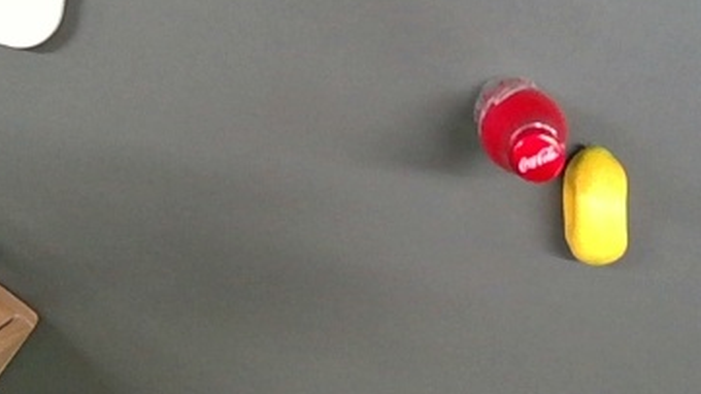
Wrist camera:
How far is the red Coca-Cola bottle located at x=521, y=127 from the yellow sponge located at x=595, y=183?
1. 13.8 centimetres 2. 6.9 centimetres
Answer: 1
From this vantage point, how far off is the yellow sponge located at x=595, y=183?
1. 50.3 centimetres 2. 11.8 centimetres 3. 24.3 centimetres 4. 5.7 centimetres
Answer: 1
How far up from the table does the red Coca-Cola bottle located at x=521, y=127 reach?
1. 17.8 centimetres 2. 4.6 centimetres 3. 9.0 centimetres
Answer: 1
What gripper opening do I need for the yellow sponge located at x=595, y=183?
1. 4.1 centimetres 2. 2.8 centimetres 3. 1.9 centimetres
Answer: 1
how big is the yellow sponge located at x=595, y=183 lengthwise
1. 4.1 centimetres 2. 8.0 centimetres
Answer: 2
